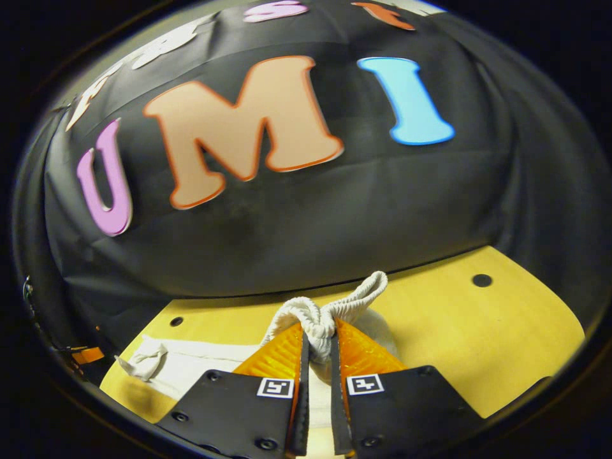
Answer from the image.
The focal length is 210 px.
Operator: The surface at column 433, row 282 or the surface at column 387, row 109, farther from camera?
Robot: The surface at column 433, row 282
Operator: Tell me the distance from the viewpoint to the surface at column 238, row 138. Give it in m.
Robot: 0.37 m
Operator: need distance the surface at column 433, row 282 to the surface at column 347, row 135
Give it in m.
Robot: 0.45 m
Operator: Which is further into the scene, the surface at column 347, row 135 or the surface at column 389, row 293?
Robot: The surface at column 389, row 293
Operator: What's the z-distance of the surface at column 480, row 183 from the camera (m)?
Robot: 0.39 m
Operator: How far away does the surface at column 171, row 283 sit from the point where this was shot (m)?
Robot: 0.54 m
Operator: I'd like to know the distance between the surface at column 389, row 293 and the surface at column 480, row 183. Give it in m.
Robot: 0.43 m
